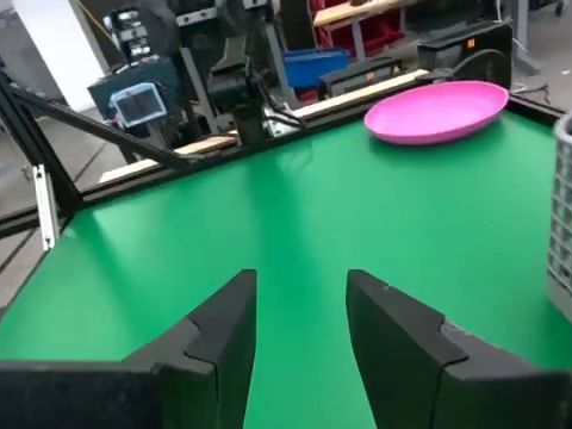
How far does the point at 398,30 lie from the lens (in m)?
3.604

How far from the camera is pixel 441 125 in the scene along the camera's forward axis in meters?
0.567

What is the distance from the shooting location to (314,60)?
2.895 meters

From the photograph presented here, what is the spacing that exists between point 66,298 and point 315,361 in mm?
336

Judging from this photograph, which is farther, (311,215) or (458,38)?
(458,38)

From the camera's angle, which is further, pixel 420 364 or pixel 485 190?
pixel 485 190

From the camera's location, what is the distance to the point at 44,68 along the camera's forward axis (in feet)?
15.958

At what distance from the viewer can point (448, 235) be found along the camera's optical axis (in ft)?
1.229

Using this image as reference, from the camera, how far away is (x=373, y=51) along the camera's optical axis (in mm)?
3587

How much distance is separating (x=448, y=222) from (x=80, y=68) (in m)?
5.558

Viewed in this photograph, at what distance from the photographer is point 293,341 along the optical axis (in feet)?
1.034

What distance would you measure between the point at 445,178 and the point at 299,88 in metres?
2.676

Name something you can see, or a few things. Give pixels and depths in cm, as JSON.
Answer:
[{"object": "plate", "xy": [437, 110], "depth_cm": 61.2}]

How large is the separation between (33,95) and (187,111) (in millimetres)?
2310

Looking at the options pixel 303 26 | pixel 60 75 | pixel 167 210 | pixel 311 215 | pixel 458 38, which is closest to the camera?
pixel 311 215

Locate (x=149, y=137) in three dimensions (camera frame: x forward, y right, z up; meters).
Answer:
(2.768, -0.999, 0.562)

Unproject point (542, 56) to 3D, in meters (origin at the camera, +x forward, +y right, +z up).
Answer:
(3.064, 1.980, 1.220)

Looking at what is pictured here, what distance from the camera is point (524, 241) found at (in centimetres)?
34.2
